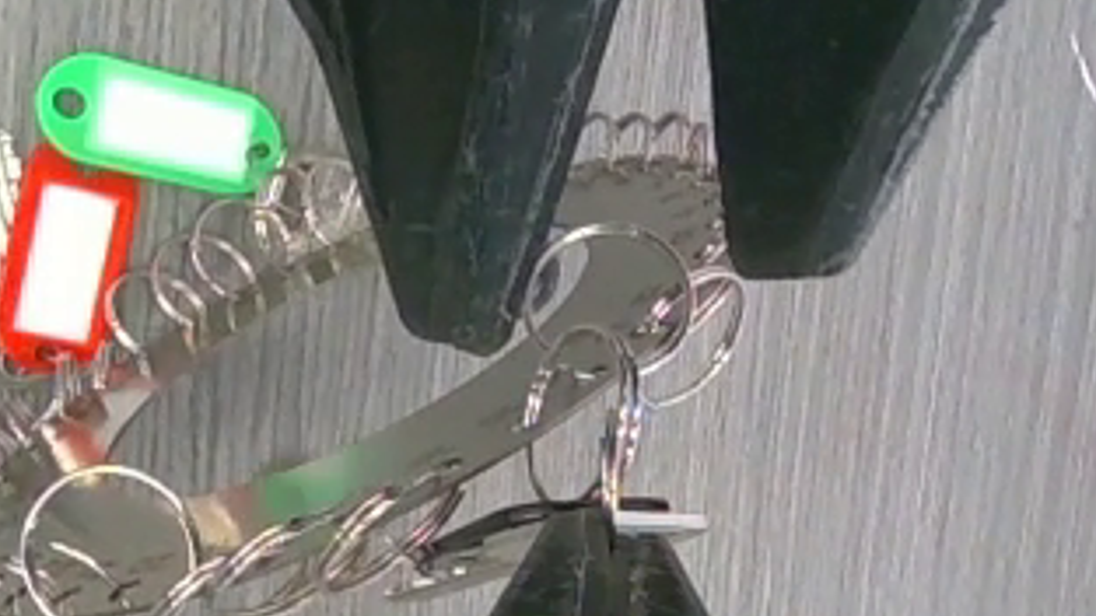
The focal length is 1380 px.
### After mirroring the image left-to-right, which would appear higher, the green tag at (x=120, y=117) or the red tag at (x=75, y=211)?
the green tag

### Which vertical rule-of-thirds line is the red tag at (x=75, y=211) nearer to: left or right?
left

